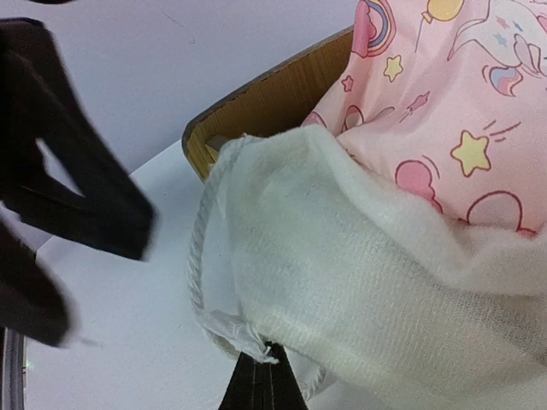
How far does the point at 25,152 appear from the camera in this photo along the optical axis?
2.90 inches

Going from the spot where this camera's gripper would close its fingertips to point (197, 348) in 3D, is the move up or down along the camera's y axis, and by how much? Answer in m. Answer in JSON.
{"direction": "down", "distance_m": 0.042}

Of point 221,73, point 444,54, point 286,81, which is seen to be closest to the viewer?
point 444,54

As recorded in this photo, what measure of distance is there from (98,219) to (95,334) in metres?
0.206

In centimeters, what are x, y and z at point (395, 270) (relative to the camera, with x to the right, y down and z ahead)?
(2.9, 1.5, 6.1)

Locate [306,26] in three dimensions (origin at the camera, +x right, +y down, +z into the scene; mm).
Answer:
(66, -303, 433)

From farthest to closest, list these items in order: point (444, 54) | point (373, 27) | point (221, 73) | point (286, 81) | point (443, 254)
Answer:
point (221, 73) > point (286, 81) > point (373, 27) > point (444, 54) > point (443, 254)

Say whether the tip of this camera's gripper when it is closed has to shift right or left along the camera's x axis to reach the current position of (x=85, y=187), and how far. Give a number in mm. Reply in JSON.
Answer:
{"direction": "left", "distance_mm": 48}

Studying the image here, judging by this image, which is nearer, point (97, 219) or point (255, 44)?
point (97, 219)

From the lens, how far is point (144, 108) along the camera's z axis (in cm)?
37.3

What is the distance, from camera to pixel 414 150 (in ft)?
0.211

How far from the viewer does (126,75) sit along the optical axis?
0.339 meters

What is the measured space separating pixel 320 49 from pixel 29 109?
15.3 centimetres

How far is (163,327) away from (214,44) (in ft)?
1.225

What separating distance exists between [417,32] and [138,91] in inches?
14.64

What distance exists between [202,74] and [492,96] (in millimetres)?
408

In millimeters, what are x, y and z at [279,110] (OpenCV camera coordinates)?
(7, -53, 160)

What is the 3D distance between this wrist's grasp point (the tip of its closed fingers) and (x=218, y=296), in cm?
11.0

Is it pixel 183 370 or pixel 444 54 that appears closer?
pixel 444 54

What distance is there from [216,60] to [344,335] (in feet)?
1.372

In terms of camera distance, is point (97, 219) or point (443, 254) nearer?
point (443, 254)

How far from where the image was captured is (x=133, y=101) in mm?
360

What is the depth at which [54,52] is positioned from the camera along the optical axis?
0.068 m

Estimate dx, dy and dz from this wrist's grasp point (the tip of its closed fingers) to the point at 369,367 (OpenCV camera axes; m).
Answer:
(0.026, -0.012, -0.031)

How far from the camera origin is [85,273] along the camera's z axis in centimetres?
27.5

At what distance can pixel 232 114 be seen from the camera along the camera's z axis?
0.474 feet

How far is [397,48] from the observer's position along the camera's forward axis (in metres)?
0.094
